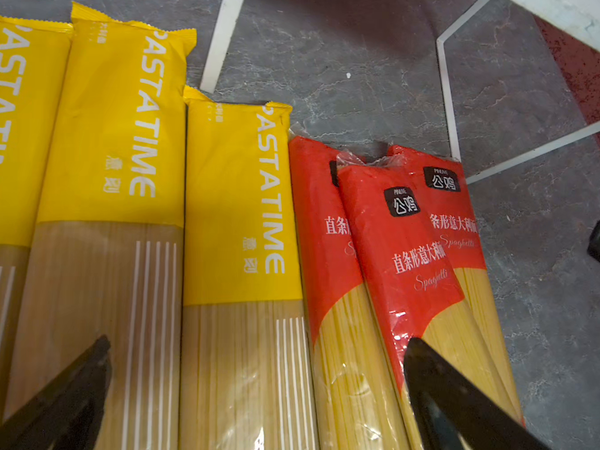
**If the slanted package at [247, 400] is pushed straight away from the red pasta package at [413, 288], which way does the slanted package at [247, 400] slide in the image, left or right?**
left

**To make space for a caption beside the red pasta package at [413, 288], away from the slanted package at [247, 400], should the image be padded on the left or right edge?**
right

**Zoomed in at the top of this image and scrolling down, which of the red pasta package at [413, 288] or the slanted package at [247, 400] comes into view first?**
the red pasta package

